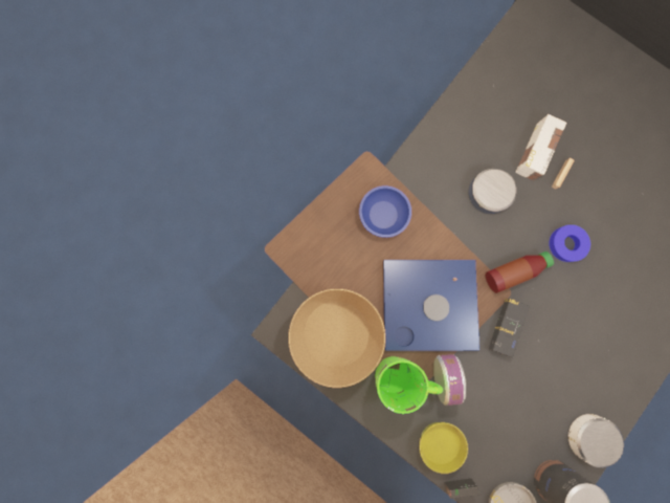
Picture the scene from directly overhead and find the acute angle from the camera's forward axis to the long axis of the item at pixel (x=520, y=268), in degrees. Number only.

64

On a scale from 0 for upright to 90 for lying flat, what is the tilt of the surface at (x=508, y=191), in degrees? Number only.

90

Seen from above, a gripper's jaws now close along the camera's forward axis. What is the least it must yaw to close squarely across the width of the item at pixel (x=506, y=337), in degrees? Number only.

69

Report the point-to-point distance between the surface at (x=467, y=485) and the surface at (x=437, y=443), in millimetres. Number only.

83

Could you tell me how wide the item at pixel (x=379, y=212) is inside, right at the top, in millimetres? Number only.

90

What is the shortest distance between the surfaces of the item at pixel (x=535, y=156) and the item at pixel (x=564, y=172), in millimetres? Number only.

39

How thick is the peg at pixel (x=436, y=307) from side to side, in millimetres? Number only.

48

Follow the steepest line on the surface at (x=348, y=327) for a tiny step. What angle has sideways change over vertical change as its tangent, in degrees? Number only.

90

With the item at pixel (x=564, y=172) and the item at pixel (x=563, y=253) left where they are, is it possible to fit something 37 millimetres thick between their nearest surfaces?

yes

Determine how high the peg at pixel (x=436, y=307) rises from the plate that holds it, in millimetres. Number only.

7

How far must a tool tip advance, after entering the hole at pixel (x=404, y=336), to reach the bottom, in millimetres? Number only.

9

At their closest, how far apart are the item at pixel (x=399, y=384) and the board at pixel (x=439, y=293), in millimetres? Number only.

12

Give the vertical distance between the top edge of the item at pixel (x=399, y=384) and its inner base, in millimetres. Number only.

107

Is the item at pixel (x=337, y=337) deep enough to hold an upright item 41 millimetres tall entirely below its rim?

yes

